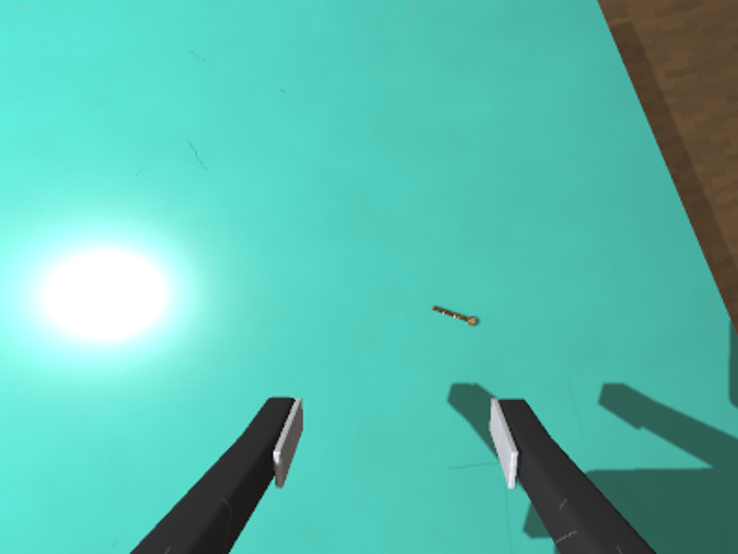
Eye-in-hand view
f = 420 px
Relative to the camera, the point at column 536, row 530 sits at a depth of 223 millimetres.
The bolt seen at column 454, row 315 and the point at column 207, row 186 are 152 millimetres apart.
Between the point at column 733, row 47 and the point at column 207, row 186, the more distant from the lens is the point at column 733, row 47.
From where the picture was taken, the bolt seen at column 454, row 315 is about 229 millimetres away.
